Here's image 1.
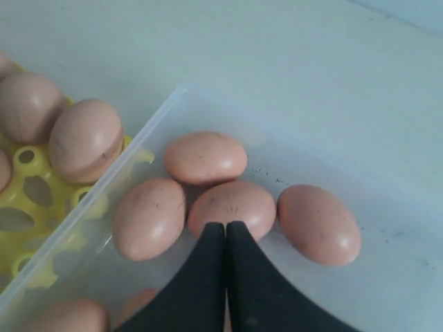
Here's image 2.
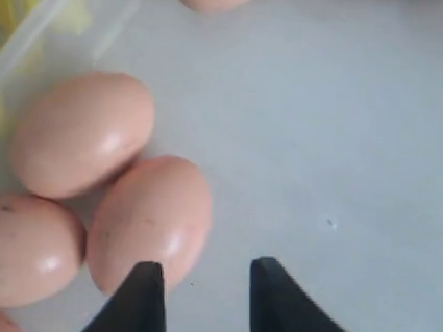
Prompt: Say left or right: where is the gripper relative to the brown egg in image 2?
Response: right

